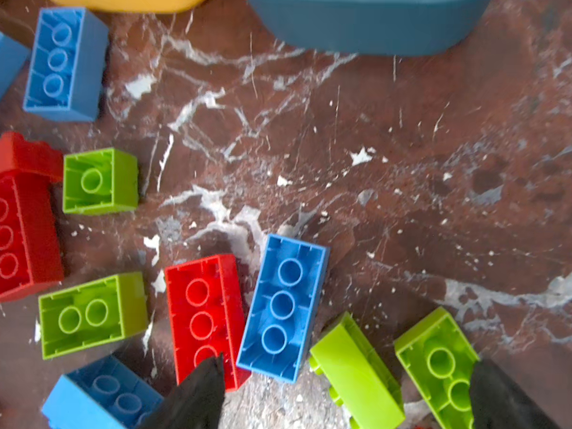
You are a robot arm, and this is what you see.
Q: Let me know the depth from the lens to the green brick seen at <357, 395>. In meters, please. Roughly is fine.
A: 0.15 m.
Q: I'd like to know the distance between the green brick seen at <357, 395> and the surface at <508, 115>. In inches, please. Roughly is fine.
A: 6 in.
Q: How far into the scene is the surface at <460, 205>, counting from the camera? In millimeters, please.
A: 170 mm.
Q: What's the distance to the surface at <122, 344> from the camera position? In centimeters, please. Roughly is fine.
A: 22 cm.
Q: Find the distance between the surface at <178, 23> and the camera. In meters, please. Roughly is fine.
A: 0.23 m.
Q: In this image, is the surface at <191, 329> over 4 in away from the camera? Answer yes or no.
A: Yes.
